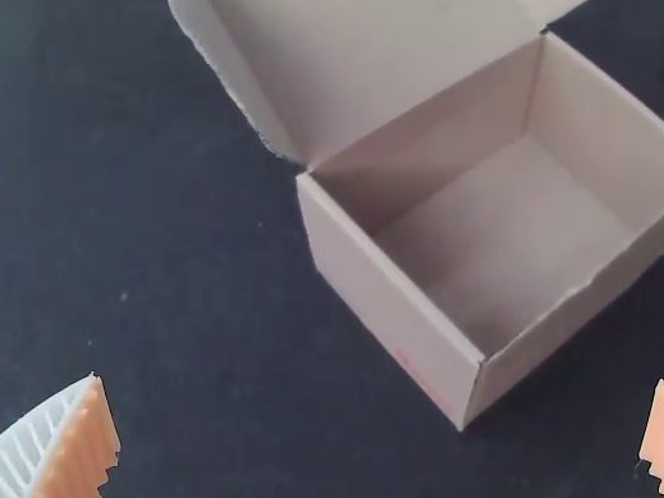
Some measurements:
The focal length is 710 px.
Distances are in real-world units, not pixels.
need distance the spot at pixel (477, 449) to the spot at pixel (401, 411)
Just about 4.5 cm.

Give the depth of the spot at pixel (122, 151) relative to the camera.
47.0 cm or so.

Say which is more distant from the camera: the spot at pixel (4, 216) or the spot at pixel (404, 50).
The farther one is the spot at pixel (4, 216).

